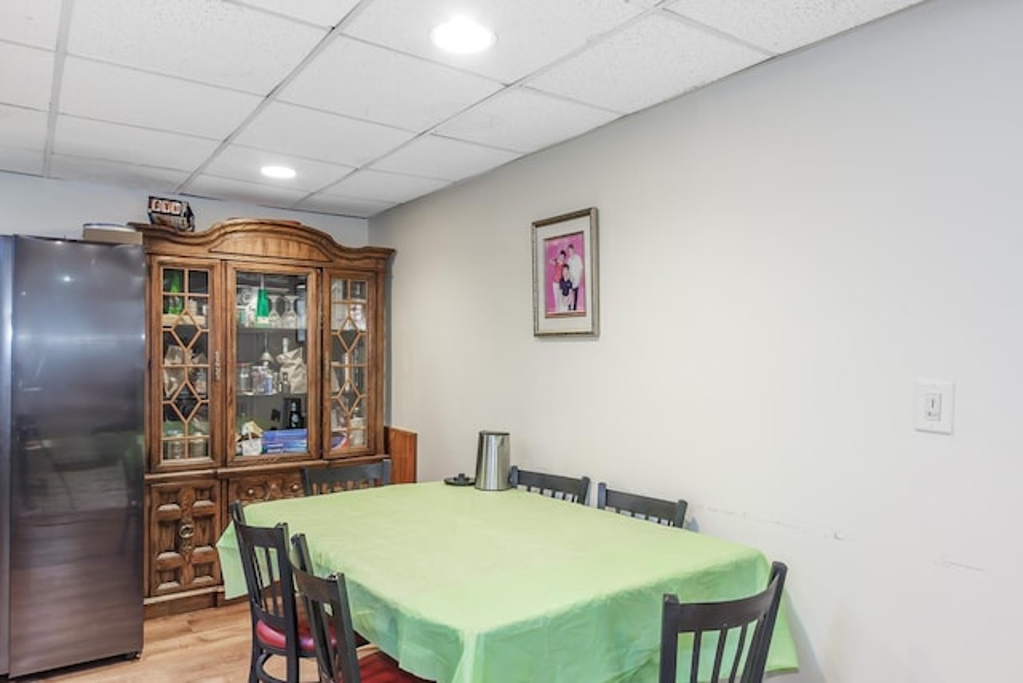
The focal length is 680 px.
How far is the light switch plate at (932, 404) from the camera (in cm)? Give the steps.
Endpoints: (934, 381), (934, 433)
Real span: about 13.3 cm
Span in the image = 433 - 381 = 52 px
Depth = focal length * real span / span in the image = 680 * 13.3 / 52 = 173.9 cm
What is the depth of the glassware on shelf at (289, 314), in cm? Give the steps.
Endpoints: (291, 295), (289, 329)
Real span: about 19.9 cm
Span in the image = sqrt((291 - 289)^2 + (329 - 295)^2) = 34 px
Depth = focal length * real span / span in the image = 680 * 19.9 / 34 = 398.0 cm
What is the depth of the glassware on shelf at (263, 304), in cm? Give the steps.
Endpoints: (262, 277), (259, 325)
Real span: about 27.5 cm
Span in the image = sqrt((262 - 259)^2 + (325 - 277)^2) = 48 px
Depth = focal length * real span / span in the image = 680 * 27.5 / 48 = 389.6 cm
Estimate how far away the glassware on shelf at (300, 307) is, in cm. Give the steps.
Endpoints: (300, 284), (300, 329)
Real span: about 27.1 cm
Span in the image = 329 - 284 = 45 px
Depth = focal length * real span / span in the image = 680 * 27.1 / 45 = 409.5 cm
